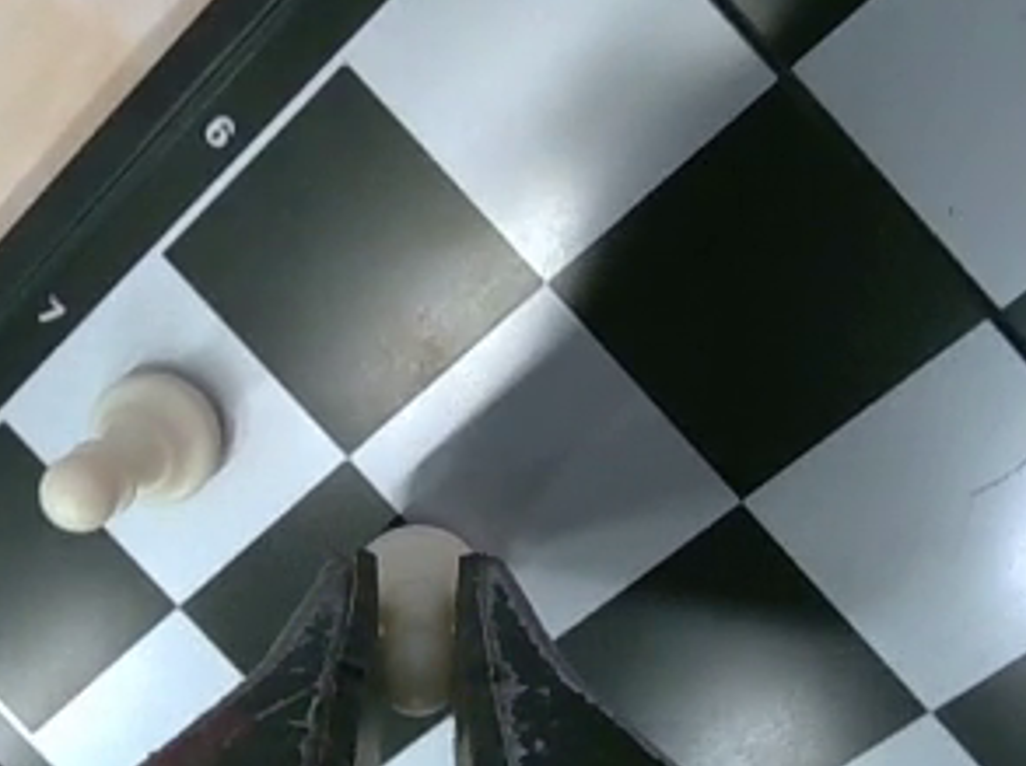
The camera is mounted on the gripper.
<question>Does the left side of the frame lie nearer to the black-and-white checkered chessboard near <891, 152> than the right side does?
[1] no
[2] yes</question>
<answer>1</answer>
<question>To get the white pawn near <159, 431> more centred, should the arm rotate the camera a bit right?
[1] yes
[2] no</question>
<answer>2</answer>
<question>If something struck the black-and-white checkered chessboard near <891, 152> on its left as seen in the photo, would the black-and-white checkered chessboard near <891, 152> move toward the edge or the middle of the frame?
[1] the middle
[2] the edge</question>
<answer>2</answer>
